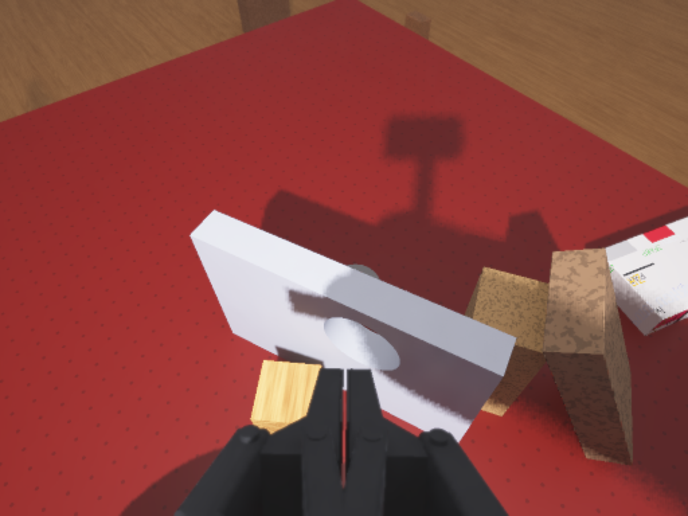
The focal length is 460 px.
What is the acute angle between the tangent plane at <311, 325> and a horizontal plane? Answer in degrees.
about 90 deg
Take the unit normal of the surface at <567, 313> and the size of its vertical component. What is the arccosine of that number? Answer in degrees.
about 30 deg
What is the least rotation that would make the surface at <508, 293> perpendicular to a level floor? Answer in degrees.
about 90 deg
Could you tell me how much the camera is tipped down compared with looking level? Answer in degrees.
about 53 deg
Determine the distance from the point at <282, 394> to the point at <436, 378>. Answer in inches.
about 4.0 inches
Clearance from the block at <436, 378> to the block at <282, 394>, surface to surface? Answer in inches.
about 0.2 inches
